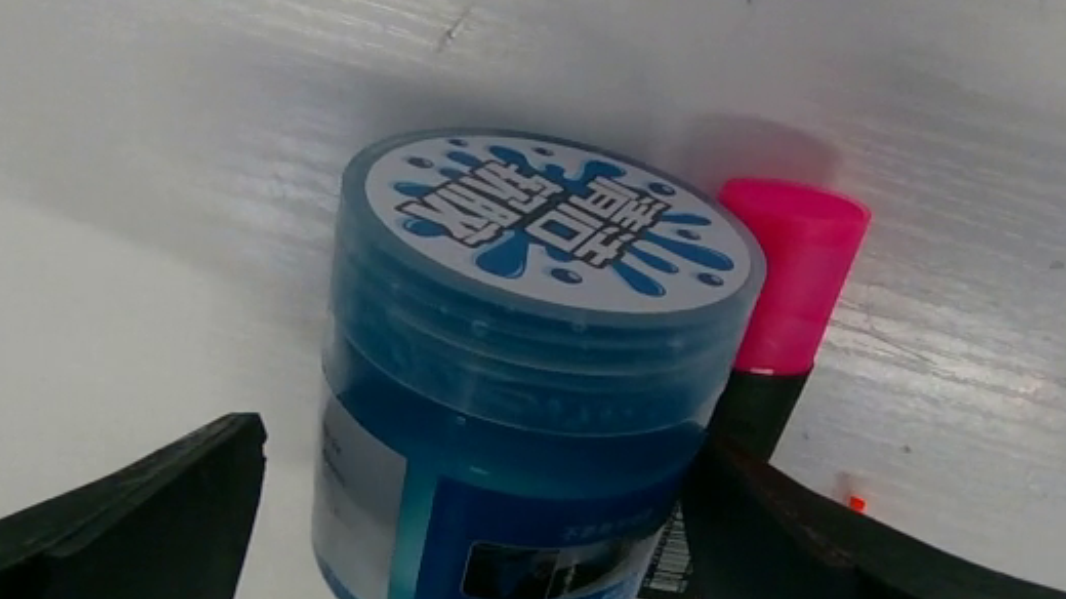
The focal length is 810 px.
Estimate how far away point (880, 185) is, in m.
0.15
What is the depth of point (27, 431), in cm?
20.3
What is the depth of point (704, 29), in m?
0.14
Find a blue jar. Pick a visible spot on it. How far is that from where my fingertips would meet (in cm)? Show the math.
Where the fingertips would meet: at (465, 440), depth ≈ 14.9 cm
Blue jar: at (542, 302), depth ≈ 9.9 cm
Ahead = object depth - fingertip depth = 9.9 - 14.9 = -5.0 cm
Right of the fingertips ≈ 1.1 cm
Down from the fingertips ≈ -2.2 cm
Straight-line distance = sqrt(ahead^2 + right^2 + down^2) = sqrt((-5.0)^2 + 1.1^2 + (-2.2)^2) = 5.6 cm
